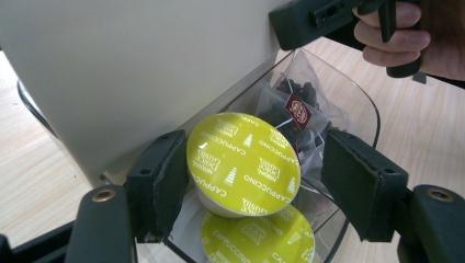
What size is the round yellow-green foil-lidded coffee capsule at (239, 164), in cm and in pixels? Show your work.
Physical size ≈ 4.3 cm
Endpoints: (188, 164), (298, 164)
Size in the image = 298 - 188 = 110 px
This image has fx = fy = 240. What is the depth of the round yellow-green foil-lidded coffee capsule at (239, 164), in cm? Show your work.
Distance from the camera = focal length × physical size / size in the image = 240 × 4.3 / 110 = 9.4 cm
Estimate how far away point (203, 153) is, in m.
0.087
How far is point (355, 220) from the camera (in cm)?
7.5
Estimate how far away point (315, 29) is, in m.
0.129
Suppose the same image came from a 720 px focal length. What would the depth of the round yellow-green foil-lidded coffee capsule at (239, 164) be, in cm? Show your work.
Distance from the camera = focal length × physical size / size in the image = 720 × 4.3 / 110 = 28.1 cm
